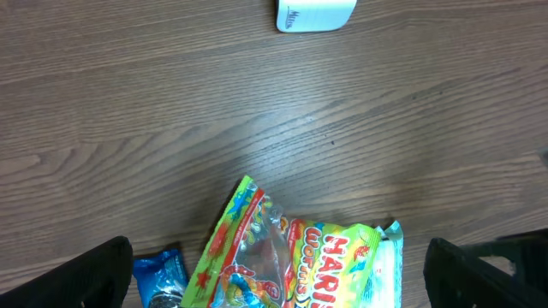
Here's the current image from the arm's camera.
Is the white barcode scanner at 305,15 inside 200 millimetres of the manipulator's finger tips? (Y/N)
N

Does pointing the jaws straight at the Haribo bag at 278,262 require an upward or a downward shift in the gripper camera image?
down

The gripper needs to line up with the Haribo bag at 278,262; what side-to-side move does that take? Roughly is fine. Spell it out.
right five millimetres

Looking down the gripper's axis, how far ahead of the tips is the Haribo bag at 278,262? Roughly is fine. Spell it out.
one hundred sixty millimetres

